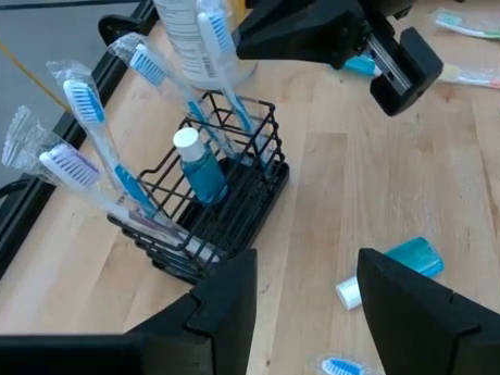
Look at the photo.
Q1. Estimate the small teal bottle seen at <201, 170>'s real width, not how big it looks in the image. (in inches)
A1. About 1.2in

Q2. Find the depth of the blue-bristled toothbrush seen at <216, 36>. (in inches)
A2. About 9.0in

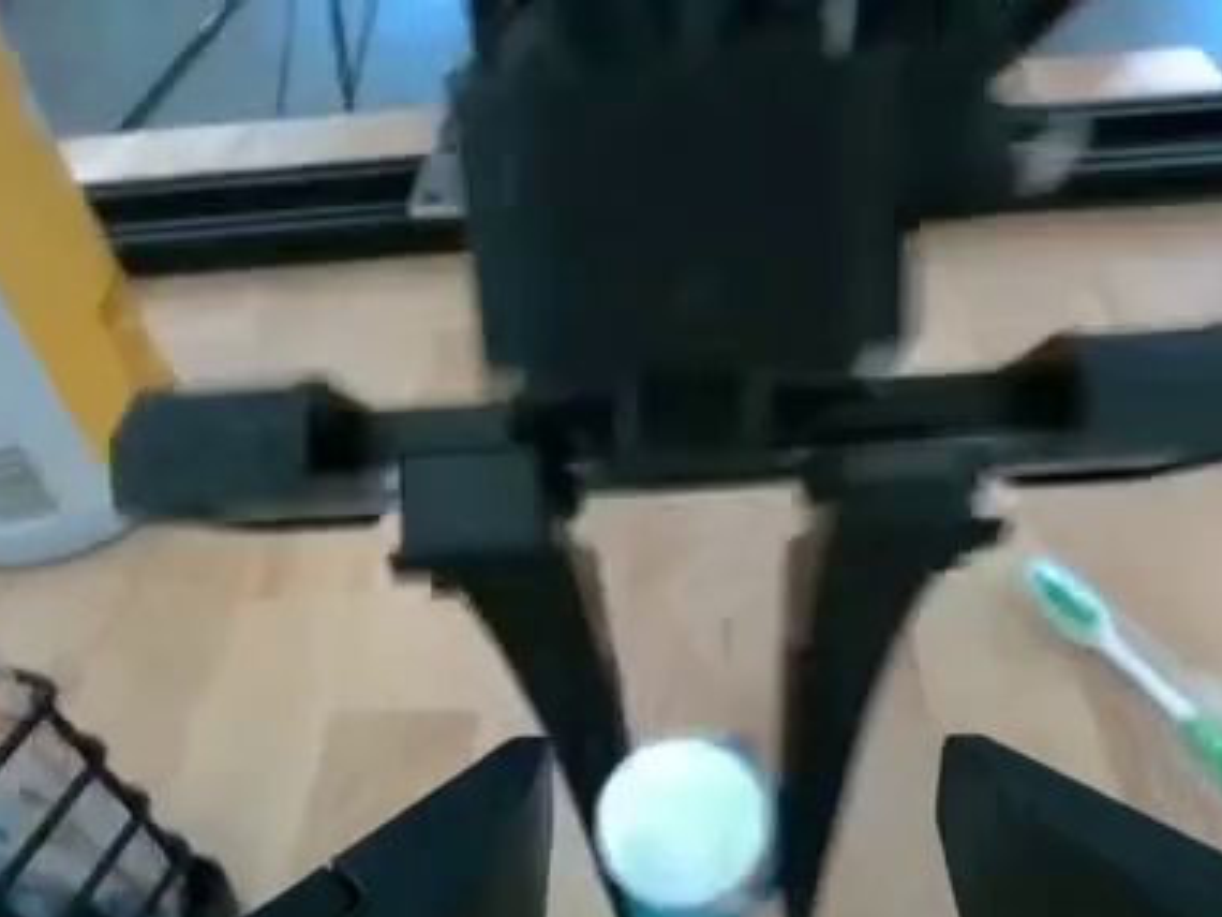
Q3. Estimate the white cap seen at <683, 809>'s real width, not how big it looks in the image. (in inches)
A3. About 0.9in

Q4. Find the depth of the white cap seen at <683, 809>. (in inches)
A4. About 5.0in

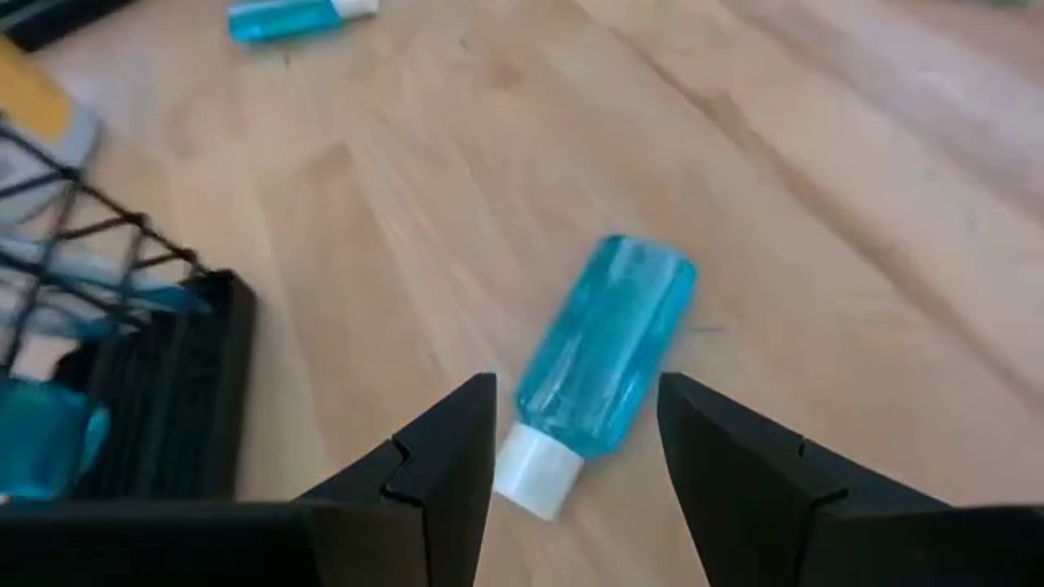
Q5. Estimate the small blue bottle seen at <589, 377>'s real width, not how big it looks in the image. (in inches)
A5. About 1.3in

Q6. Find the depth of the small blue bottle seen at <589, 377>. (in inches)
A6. About 6.0in

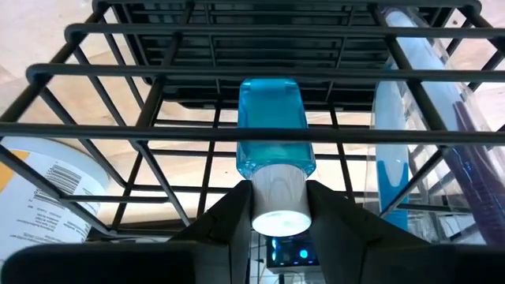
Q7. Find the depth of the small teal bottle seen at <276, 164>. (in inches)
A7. About 3.9in

